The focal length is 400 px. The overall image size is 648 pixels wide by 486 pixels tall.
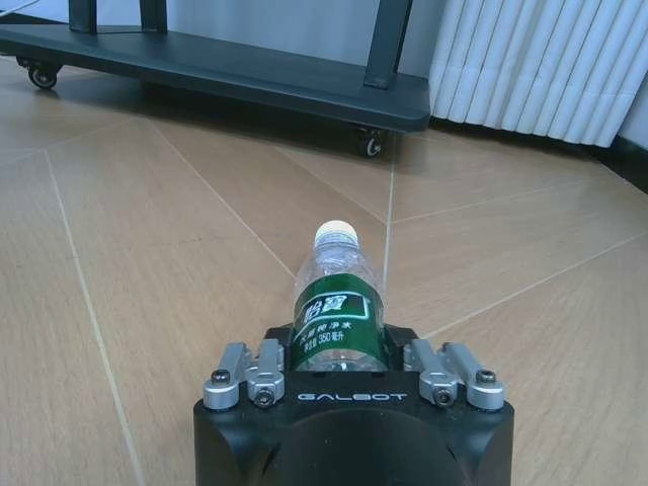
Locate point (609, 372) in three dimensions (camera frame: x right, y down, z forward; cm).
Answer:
(20.1, 8.7, 27.1)

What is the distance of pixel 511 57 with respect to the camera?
0.731m

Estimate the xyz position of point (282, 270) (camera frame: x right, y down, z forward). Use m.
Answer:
(-0.028, 0.020, 0.319)

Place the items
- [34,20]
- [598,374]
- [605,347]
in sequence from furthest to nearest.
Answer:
[34,20], [605,347], [598,374]

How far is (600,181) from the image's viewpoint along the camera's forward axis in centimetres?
68.6

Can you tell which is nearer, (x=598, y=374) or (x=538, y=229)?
(x=598, y=374)

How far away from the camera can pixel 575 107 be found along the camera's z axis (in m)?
0.751

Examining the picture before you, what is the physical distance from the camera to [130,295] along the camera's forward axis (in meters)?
0.268

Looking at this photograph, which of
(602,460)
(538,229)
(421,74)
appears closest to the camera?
(602,460)

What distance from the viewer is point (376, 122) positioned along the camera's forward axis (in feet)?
1.715

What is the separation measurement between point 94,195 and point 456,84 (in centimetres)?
67.5

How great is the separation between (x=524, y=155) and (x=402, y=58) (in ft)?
1.170

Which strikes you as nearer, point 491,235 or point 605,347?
point 605,347

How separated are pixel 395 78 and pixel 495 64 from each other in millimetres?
186

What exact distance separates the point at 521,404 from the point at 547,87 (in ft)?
2.351

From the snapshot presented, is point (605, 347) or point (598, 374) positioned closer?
point (598, 374)

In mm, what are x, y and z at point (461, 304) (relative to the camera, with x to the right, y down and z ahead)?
(113, 46, 314)

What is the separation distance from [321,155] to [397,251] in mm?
259

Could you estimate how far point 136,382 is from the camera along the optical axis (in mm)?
211

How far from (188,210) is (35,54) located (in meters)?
0.439

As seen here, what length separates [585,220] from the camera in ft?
1.702

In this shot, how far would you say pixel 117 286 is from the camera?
27.4cm

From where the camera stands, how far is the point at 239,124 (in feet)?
2.151
